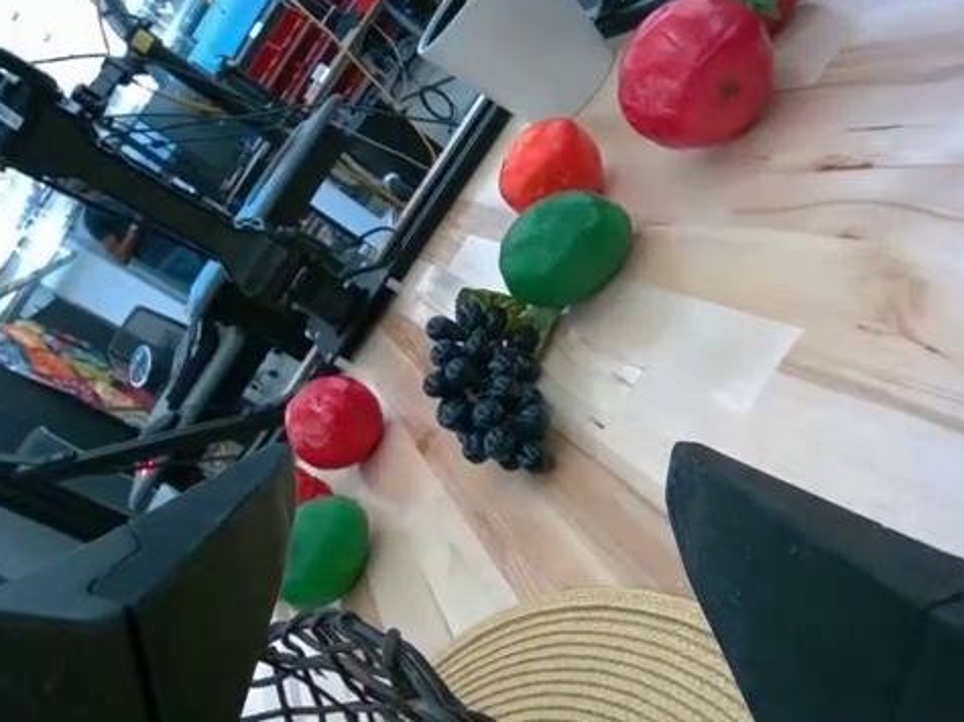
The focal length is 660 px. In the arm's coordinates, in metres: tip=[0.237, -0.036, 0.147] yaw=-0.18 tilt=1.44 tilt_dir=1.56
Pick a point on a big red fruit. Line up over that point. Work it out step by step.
Big red fruit: at (336, 413)
Going straight down, the gripper lands: below the image
Offset right in the image ≈ -0.254 m
Offset up in the image ≈ 0.354 m
Image right, in the arm's axes = (cos(yaw), sin(yaw)) = (cos(-0.18), sin(-0.18)) = (0.984, -0.179)
Image up, in the arm's axes = (-sin(yaw), cos(yaw)) = (0.179, 0.984)
Move = offset right × image right + offset up × image up = -0.254 × (0.984, -0.179) + 0.354 × (0.179, 0.984) = (-0.187, 0.394) m
Target = tip + move = (0.237, -0.036) + (-0.187, 0.394) = (0.050, 0.358) m
Length of the move = √((-0.187)² + 0.394²) = 0.436 m
Lined up before the move (within 0.02 m)? 0.436 ≥ 0.02, so no
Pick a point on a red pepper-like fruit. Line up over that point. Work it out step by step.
Red pepper-like fruit: at (696, 72)
Going straight down, the gripper lands: below the image
Offset right in the image ≈ 0.094 m
Offset up in the image ≈ 0.293 m
Image right, in the arm's axes = (cos(yaw), sin(yaw)) = (cos(-0.18), sin(-0.18)) = (0.984, -0.179)
Image up, in the arm's axes = (-sin(yaw), cos(yaw)) = (0.179, 0.984)
Move = offset right × image right + offset up × image up = 0.094 × (0.984, -0.179) + 0.293 × (0.179, 0.984) = (0.145, 0.271) m
Target = tip + move = (0.237, -0.036) + (0.145, 0.271) = (0.382, 0.235) m
Length of the move = √(0.145² + 0.271²) = 0.307 m
Lined up before the move (within 0.02 m)? 0.307 ≥ 0.02, so no
